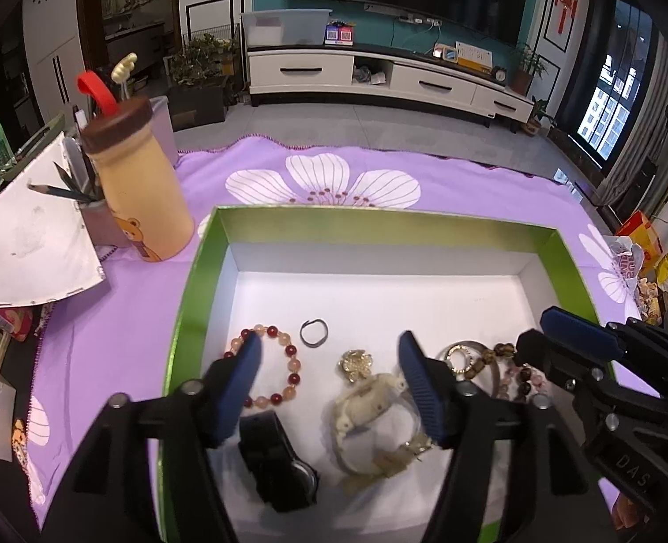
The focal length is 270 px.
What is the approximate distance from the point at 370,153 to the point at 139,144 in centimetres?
28.0

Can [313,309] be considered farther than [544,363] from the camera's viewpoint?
Yes

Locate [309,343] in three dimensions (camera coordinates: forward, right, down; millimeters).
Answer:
(187, -17, 51)

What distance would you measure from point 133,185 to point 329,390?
0.21 metres

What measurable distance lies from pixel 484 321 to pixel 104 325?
33.4 cm

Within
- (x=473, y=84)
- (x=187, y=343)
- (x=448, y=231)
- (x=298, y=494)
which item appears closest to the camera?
(x=298, y=494)

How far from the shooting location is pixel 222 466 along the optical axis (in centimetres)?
13.0

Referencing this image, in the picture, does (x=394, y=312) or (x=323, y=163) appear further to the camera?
(x=323, y=163)

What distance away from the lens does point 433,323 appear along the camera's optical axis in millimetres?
202

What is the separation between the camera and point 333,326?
0.644 ft

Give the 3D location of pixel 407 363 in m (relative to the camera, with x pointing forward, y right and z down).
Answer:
(0.107, 0.031, 0.039)

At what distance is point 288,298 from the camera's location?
0.20m

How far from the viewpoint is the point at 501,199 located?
315 millimetres

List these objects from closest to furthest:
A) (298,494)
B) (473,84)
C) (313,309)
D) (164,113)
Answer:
(298,494) → (313,309) → (164,113) → (473,84)

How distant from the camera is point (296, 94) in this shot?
1390 mm

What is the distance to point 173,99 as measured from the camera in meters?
1.10

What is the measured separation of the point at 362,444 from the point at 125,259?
264mm

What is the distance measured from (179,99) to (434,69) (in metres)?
1.52

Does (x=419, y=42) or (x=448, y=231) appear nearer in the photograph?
(x=448, y=231)

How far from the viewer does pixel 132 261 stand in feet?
0.70

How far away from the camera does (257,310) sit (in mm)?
198

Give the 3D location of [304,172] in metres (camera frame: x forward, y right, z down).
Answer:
(0.300, -0.034, -0.115)

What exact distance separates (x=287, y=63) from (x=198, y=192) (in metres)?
1.42
